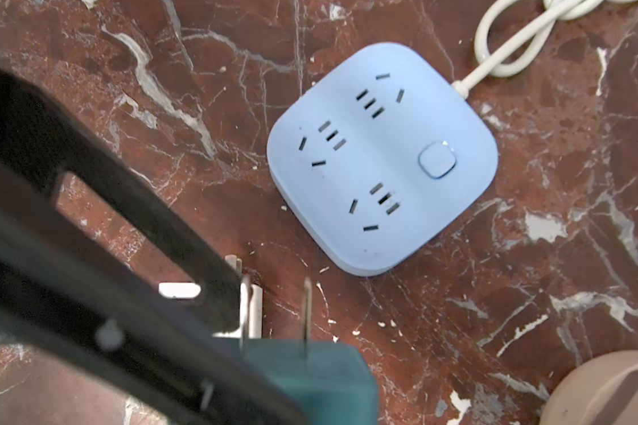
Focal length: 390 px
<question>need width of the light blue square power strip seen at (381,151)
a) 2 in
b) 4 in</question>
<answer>b</answer>
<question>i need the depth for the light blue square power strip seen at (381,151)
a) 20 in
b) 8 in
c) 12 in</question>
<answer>b</answer>
